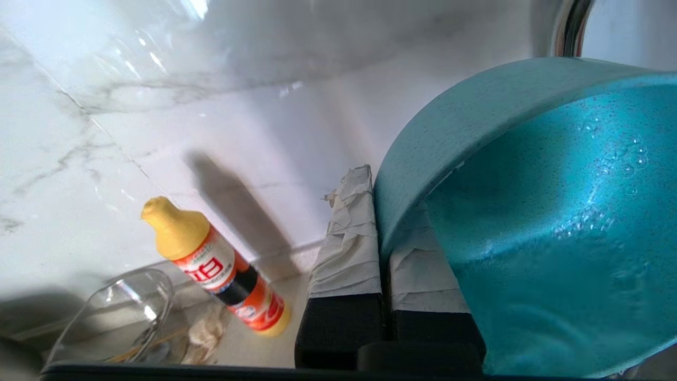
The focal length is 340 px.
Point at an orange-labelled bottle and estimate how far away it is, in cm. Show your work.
Pixel: (191, 244)
Edges: (199, 284), (230, 246)
Apparent size = √((230 - 199)² + (284 - 246)²) = 49 px
True size ≈ 4.8 cm
Distance = focal length × true size / apparent size = 340 × 4.8 / 49 = 33.3 cm
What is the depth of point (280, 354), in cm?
42.9
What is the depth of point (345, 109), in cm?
35.2
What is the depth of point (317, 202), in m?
0.436
